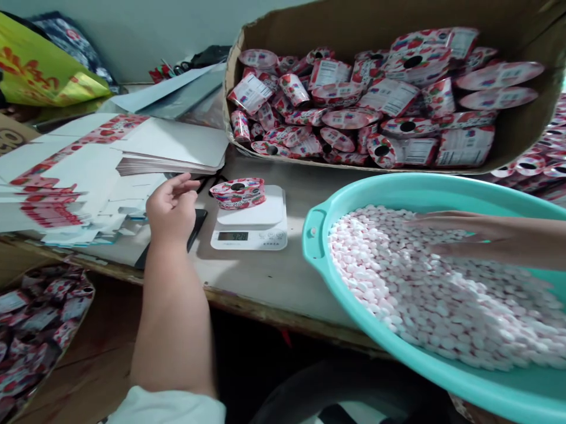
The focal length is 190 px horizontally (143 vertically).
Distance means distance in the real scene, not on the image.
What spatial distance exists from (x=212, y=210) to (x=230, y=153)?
0.22 meters

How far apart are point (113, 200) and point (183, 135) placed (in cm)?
24.3

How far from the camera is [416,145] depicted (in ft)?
1.28

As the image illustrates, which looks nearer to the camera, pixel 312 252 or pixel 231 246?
pixel 312 252

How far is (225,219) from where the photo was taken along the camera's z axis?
333 mm

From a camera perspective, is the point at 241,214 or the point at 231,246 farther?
the point at 241,214

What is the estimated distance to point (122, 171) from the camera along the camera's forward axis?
34.5 centimetres

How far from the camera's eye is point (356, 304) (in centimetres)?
18.2

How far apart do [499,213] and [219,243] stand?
0.43 meters

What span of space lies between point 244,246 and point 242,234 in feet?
0.10

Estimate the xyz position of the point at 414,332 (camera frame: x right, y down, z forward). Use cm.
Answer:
(14.0, 17.2, 21.7)

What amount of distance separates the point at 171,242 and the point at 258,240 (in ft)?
0.44

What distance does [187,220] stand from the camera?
246 mm

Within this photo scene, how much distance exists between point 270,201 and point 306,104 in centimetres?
29.7

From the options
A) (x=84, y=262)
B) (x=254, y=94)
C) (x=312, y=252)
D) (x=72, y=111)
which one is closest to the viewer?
(x=312, y=252)

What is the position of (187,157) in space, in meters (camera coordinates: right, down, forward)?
(-0.202, -0.152, 0.370)

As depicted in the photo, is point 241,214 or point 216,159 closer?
point 241,214

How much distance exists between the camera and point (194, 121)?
46.1cm

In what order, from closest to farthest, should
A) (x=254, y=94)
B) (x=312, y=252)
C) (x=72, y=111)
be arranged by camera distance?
(x=312, y=252), (x=254, y=94), (x=72, y=111)

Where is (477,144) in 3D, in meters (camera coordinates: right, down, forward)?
(0.330, -0.154, 0.353)

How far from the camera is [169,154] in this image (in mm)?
360

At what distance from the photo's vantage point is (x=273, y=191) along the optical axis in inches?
14.88

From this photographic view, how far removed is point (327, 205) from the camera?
258 mm
